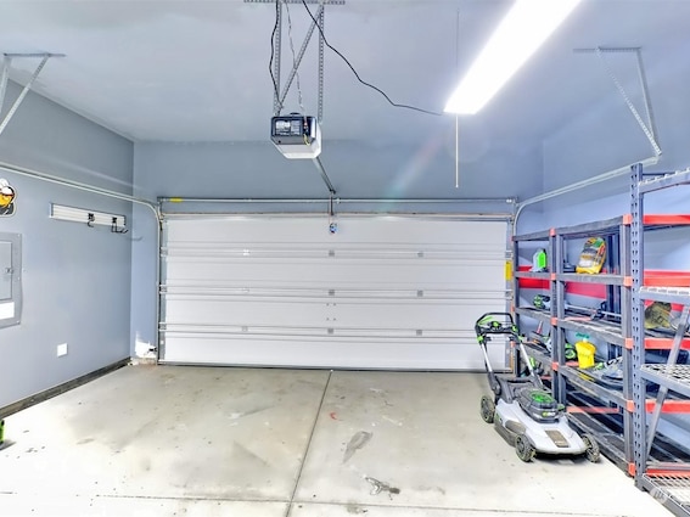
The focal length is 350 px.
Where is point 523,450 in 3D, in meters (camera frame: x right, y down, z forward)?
(1.24, 1.33, 2.40)

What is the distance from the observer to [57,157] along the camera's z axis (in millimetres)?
3651

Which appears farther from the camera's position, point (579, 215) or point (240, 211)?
point (240, 211)

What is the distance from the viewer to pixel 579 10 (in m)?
2.09

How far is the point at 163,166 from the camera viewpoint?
478 cm

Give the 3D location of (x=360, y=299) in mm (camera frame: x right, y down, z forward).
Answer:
(211, 541, 4575)

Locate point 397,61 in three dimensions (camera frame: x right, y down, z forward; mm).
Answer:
(402, -1507, 2667)

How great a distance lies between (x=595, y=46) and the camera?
247 centimetres

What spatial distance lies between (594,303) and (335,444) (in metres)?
2.90

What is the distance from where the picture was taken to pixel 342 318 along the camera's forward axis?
15.1 feet

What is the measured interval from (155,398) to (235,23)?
11.3ft

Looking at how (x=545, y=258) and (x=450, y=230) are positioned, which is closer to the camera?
(x=545, y=258)

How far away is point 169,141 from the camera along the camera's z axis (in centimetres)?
475

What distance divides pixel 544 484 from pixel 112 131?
5.57 m

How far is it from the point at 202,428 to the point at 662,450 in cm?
354

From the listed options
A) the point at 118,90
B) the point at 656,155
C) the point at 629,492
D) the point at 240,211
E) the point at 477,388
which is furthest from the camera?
the point at 240,211

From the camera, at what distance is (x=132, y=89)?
325 cm

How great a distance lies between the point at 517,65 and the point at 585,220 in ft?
8.68

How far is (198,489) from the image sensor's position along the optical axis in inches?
84.6

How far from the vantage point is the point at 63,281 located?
3743 mm

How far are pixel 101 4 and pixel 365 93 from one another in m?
1.97

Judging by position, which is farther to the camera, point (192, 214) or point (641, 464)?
point (192, 214)

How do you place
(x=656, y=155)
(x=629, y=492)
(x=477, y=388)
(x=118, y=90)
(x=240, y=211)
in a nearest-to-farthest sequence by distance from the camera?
(x=629, y=492) < (x=656, y=155) < (x=118, y=90) < (x=477, y=388) < (x=240, y=211)
